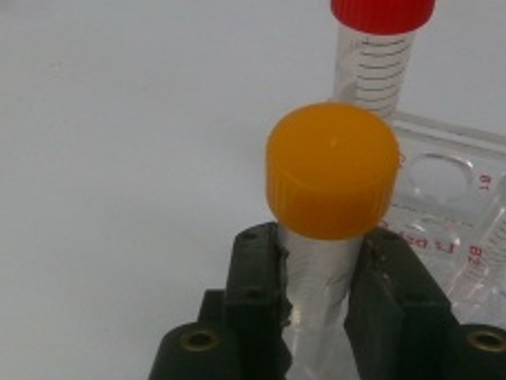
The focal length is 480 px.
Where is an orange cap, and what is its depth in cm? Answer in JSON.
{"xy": [331, 150], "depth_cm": 6.1}
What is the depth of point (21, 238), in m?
0.21
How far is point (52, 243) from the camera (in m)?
0.21
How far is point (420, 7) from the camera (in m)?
0.09
